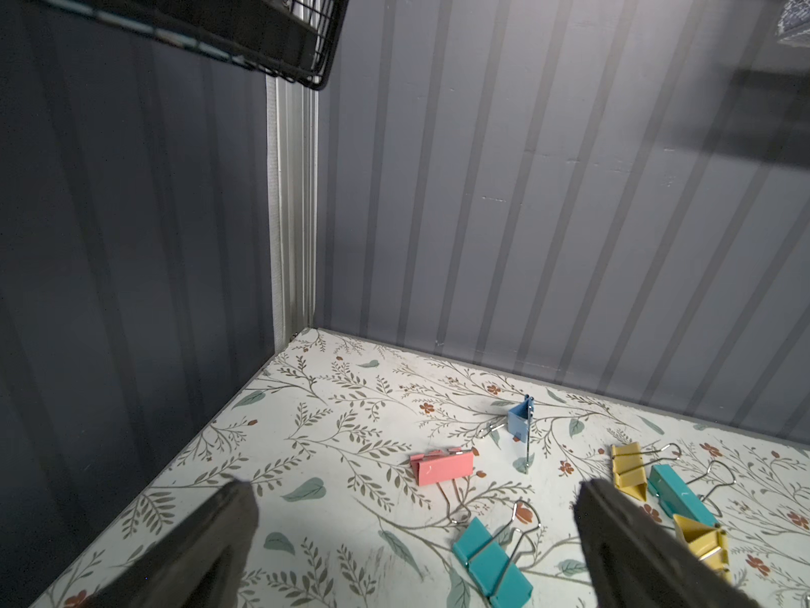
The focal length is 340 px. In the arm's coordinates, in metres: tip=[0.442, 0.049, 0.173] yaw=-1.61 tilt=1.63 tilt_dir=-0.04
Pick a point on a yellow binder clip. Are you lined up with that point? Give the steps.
Yellow binder clip: at (629, 465)
Where the gripper would land if lowered straight down: below the image
Error right in the image ≈ 0.221 m
Error up in the image ≈ 0.168 m
Image right, in the arm's axes = (cos(yaw), sin(yaw)) = (cos(-1.61), sin(-1.61)) = (-0.039, -0.999)
Image up, in the arm's axes = (-sin(yaw), cos(yaw)) = (0.999, -0.039)
Move = error right · image right + error up · image up = 0.221 · (-0.039, -0.999) + 0.168 · (0.999, -0.039) = (0.159, -0.227) m
Goal = tip + move = (0.442, 0.049) + (0.159, -0.227) = (0.601, -0.178) m
Distance to move = √(0.159² + (-0.227)²) = 0.277 m
Lined up (within 0.02 m)? 0.277 ≥ 0.02, so no
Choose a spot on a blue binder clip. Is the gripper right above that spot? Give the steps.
Blue binder clip: at (500, 581)
Where the gripper would land if lowered straight down: below the image
Error right in the image ≈ 0.074 m
Error up in the image ≈ 0.068 m
Image right, in the arm's axes = (cos(yaw), sin(yaw)) = (cos(-1.61), sin(-1.61)) = (-0.039, -0.999)
Image up, in the arm's axes = (-sin(yaw), cos(yaw)) = (0.999, -0.039)
Move = error right · image right + error up · image up = 0.074 · (-0.039, -0.999) + 0.068 · (0.999, -0.039) = (0.065, -0.077) m
Goal = tip + move = (0.442, 0.049) + (0.065, -0.077) = (0.507, -0.028) m
Distance to move = √(0.065² + (-0.077)²) = 0.101 m
Lined up (within 0.02 m)? 0.101 ≥ 0.02, so no
